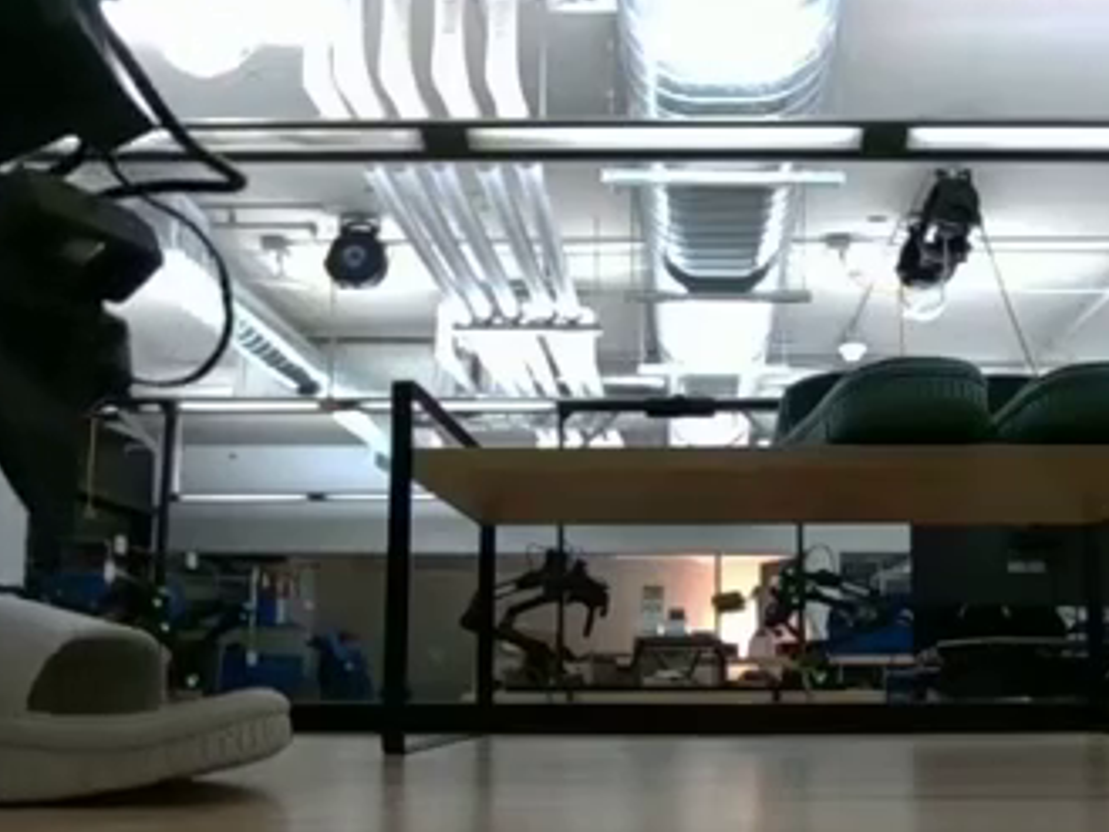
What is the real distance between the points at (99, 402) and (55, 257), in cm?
10.1
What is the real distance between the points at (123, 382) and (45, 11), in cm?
13.2
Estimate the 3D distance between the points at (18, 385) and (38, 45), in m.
0.13
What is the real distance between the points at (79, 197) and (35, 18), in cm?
9.3
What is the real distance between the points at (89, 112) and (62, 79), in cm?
1.7
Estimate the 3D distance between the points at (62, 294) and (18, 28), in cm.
10.5
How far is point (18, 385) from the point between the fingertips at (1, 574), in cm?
6.1
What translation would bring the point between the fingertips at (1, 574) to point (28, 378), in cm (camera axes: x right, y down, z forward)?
1.0, -6.3, -0.2
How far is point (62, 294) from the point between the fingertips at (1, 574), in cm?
9.2
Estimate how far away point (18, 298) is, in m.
0.34
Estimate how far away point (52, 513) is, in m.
0.34
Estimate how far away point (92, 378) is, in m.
0.43
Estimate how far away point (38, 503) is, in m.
0.34
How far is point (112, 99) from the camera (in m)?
0.41
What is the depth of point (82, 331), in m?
0.37
